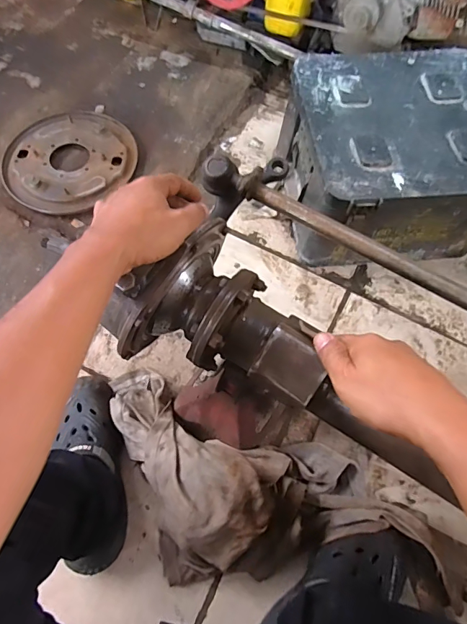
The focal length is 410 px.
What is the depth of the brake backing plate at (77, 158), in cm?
94.9
